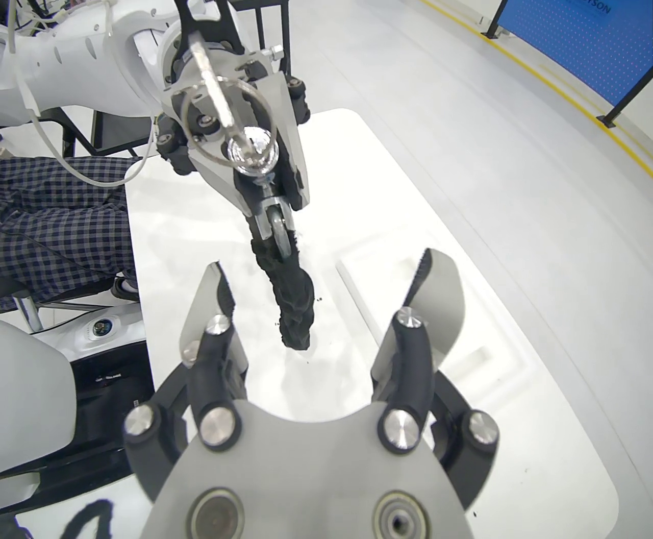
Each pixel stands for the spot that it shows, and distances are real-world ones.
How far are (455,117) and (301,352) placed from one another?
1979 millimetres

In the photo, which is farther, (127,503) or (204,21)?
(127,503)

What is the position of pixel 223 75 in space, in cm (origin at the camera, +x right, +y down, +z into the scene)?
(-6.3, -12.1, 15.5)

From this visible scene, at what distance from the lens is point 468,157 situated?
4.880ft

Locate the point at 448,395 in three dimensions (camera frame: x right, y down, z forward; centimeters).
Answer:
(4.6, 4.8, 8.2)

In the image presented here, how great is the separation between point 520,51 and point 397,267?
330.3 centimetres

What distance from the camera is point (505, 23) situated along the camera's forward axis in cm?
216.7

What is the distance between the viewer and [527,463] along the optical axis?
334 mm

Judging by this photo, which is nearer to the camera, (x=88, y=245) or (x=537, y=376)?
(x=537, y=376)

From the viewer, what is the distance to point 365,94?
1710 mm

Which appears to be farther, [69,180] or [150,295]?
[69,180]

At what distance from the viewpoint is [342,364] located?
15.47 inches

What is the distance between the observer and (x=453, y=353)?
382 mm

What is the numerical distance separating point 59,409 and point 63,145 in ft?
2.581

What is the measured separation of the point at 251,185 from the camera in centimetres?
11.5

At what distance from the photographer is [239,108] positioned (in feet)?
0.472

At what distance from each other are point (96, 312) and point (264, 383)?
23.45 inches

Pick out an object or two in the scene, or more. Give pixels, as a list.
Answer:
- lock (253, 145)
- wire key ring (229, 119)
